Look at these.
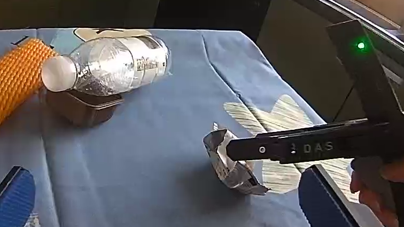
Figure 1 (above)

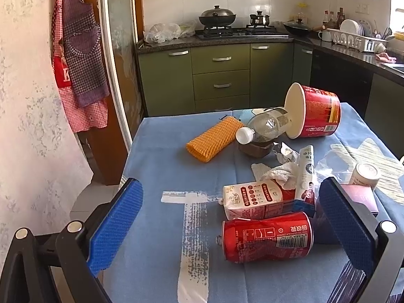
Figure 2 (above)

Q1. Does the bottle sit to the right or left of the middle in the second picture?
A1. Right.

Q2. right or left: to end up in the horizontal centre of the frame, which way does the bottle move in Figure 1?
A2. Right.

